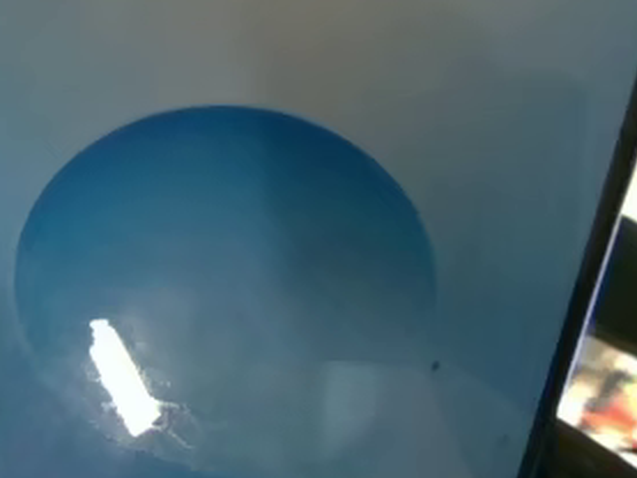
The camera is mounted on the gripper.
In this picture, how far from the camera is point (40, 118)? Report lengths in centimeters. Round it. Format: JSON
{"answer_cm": 7}

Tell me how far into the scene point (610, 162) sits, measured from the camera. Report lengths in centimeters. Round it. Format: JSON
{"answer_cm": 8}

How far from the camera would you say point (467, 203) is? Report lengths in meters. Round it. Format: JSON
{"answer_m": 0.08}

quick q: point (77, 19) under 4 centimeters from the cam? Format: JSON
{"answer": false}

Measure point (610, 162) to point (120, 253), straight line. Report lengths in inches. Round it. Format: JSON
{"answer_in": 2}

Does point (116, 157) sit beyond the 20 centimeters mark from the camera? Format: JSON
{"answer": false}

